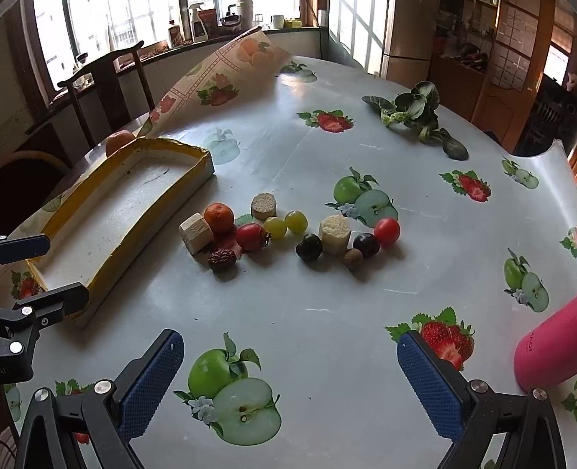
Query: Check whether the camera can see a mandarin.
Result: Yes
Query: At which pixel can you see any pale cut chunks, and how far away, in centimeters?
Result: (197,234), 26.3 cm
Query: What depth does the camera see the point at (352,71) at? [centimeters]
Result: About 47.4 cm from the camera.
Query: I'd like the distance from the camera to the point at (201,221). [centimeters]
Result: Maybe 26.9 cm.
